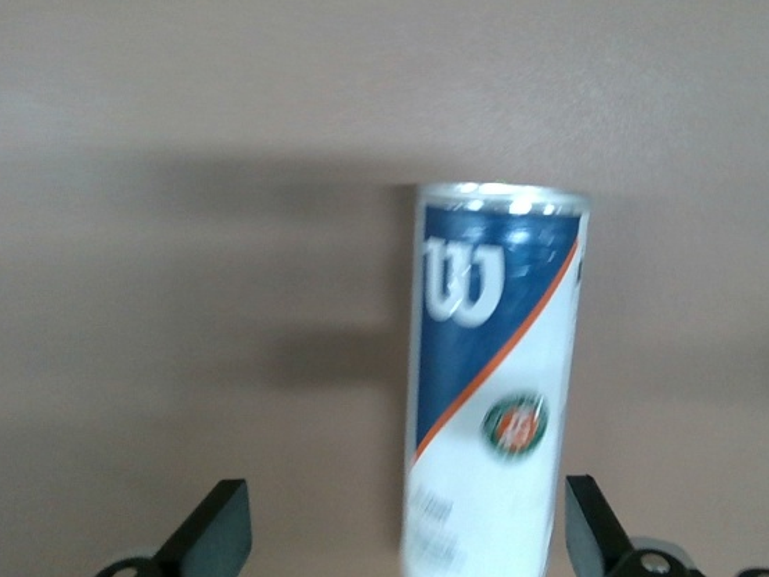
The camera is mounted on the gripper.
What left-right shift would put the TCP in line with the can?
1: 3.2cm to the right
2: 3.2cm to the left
1
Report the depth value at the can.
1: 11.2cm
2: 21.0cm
2
